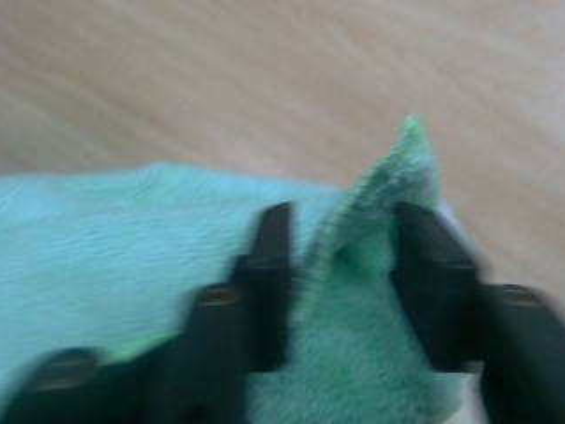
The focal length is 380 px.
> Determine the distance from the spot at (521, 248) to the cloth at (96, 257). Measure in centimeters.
14.9cm
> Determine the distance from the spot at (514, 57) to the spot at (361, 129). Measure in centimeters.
8.7cm
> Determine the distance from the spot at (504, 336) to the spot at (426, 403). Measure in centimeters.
4.2cm
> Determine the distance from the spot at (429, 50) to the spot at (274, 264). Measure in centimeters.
16.5cm
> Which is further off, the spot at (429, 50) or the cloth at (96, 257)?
the spot at (429, 50)
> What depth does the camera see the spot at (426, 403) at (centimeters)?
9.0cm
